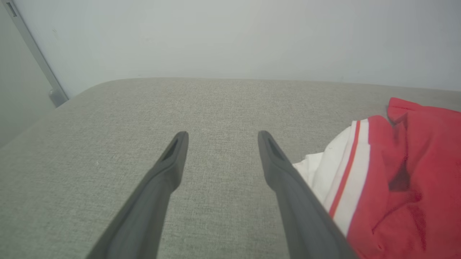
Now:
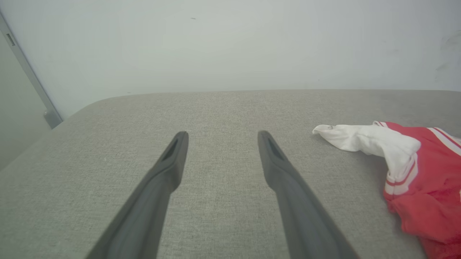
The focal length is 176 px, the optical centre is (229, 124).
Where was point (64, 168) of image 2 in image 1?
[46, 171]
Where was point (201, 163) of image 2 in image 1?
[224, 182]
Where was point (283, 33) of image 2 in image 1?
[324, 11]
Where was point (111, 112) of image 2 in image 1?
[114, 98]
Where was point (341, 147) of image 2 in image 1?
hidden
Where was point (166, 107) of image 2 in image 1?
[178, 95]
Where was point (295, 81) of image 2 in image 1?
[330, 72]
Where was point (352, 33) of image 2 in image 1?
[409, 18]
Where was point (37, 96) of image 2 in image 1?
[42, 74]
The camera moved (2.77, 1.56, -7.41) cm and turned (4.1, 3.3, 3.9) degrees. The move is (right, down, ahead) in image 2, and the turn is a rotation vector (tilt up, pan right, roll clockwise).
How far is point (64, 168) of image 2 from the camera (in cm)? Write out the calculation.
In image 1: (46, 171)
Lens distortion: too large to triangulate
Depth by eye ~ 24.6 cm
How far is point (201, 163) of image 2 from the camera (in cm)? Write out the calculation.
In image 1: (224, 182)
Lens distortion: small
Corrected for the turn = (224, 182) rotated by (-4.1, -3.3, -3.9) degrees = (218, 197)
Parallax in y = 197 - 163 = 34 px
Pixels from centre = 197 - 124 = 73 px
Depth = (focal length * move down - pixels from centre * move ahead) / parallax = (176 * 1.56 - 73 * (-7.41)) / 34 = (274.56 - (-540.93)) / 34 = 815.49 / 34 = 24.0 cm
